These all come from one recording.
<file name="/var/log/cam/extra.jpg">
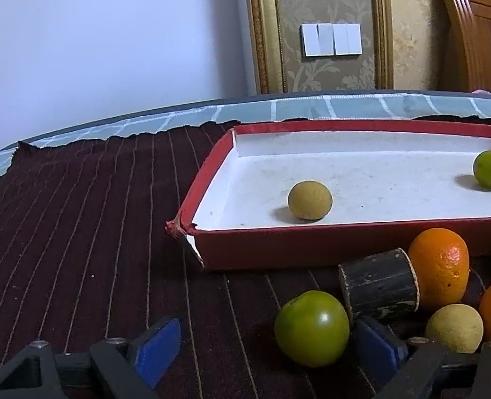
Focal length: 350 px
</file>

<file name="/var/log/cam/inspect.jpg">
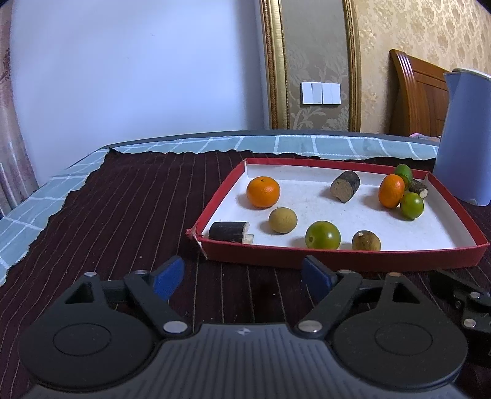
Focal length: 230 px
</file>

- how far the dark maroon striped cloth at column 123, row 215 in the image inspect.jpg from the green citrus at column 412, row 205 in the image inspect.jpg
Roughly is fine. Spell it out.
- thirty-nine centimetres
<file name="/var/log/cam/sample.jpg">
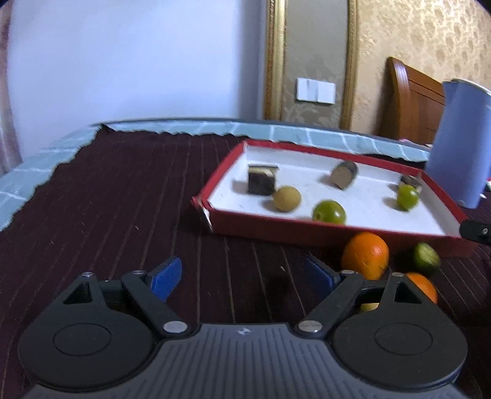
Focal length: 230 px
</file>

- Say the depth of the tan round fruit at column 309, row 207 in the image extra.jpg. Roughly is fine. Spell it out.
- twenty-four centimetres
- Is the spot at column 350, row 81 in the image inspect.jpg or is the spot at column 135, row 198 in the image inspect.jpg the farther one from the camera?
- the spot at column 350, row 81 in the image inspect.jpg
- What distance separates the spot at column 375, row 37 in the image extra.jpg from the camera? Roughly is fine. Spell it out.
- eighty-seven centimetres
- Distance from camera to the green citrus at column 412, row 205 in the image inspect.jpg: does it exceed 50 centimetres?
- no
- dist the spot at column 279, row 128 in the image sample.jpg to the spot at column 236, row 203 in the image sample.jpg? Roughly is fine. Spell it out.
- thirty-seven centimetres
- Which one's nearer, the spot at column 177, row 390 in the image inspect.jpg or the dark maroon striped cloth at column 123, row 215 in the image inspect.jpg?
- the spot at column 177, row 390 in the image inspect.jpg
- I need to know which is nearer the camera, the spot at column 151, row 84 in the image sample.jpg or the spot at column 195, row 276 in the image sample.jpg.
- the spot at column 195, row 276 in the image sample.jpg
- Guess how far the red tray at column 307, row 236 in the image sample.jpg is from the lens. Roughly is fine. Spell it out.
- nineteen centimetres
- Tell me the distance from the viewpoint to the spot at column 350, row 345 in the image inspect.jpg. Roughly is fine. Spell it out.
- five centimetres
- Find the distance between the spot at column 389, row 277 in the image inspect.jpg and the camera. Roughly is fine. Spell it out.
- eight centimetres
